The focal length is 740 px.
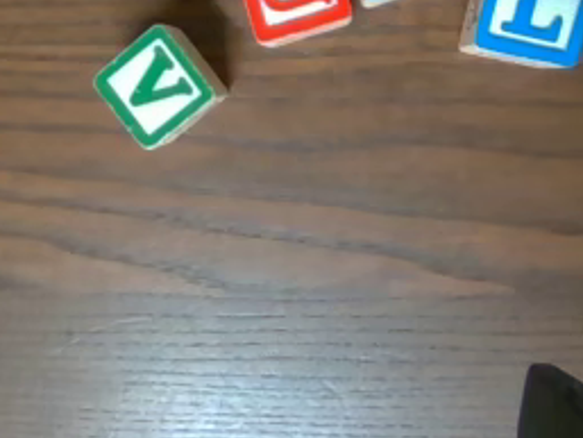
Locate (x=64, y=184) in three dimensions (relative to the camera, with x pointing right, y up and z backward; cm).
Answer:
(-8.5, 1.3, -26.7)

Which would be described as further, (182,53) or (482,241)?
(482,241)

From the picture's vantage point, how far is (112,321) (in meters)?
0.276

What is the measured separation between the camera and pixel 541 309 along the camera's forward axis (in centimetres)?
26.4

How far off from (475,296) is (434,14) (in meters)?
0.097

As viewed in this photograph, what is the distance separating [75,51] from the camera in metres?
0.257

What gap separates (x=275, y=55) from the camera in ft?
0.831

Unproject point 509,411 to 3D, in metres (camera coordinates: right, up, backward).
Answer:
(0.075, -0.067, -0.271)

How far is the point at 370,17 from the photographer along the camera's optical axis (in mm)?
249

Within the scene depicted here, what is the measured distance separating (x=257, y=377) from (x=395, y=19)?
13.7 centimetres

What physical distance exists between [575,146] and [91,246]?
173mm

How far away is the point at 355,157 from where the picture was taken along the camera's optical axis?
258 millimetres

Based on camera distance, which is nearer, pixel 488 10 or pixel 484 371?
pixel 488 10

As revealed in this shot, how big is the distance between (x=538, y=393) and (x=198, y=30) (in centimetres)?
19.2

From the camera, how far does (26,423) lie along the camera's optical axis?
28.6 centimetres

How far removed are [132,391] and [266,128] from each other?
0.370ft

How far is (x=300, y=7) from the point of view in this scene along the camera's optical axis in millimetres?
221

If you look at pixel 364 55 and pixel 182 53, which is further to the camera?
pixel 364 55

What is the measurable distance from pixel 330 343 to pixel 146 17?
0.440 feet

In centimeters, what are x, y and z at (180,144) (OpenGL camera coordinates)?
(-4.0, 2.7, -26.1)

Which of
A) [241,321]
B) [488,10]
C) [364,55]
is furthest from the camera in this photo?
[241,321]

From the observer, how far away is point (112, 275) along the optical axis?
0.272 metres

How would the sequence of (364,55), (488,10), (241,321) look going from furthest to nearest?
(241,321), (364,55), (488,10)
